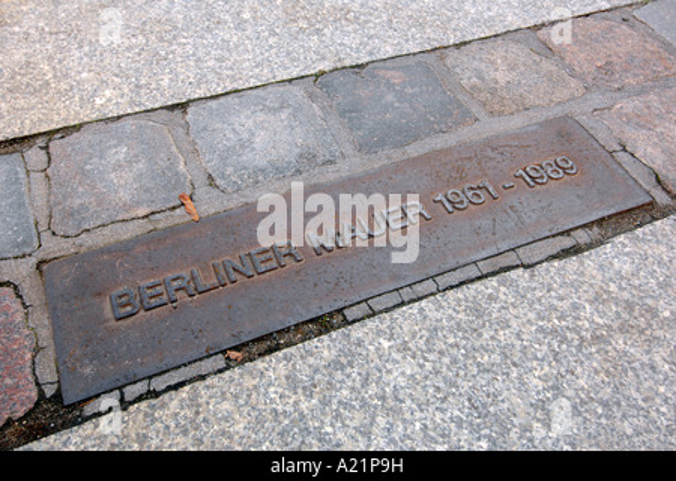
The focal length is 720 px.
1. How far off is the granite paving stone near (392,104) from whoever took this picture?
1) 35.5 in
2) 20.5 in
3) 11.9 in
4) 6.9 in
1
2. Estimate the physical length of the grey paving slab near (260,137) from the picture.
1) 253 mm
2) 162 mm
2
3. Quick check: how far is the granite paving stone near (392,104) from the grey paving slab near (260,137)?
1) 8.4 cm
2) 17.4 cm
2
